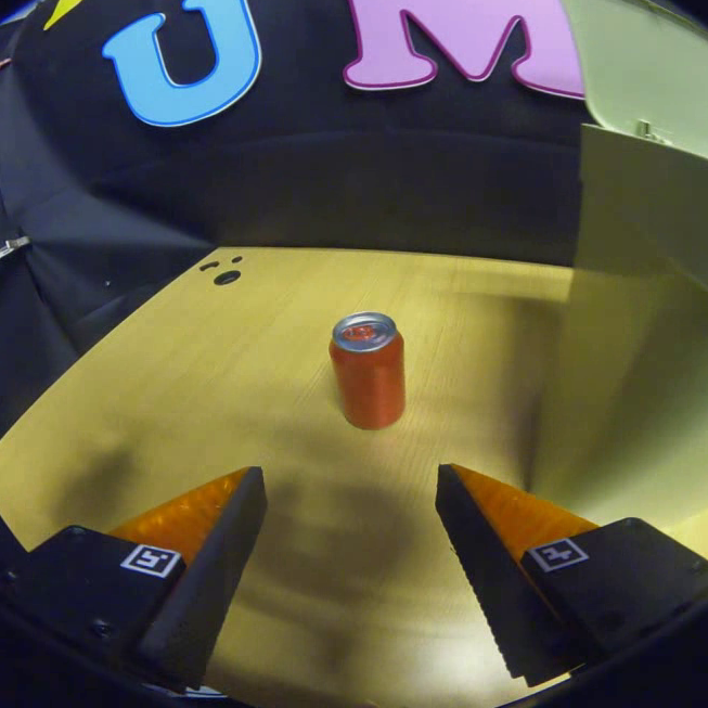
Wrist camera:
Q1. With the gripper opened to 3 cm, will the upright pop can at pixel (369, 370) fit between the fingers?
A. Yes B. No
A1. B

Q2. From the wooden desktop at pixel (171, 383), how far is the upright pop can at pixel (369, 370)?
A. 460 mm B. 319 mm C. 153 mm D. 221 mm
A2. B

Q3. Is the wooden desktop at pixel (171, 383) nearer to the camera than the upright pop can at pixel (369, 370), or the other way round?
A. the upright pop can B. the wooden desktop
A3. A

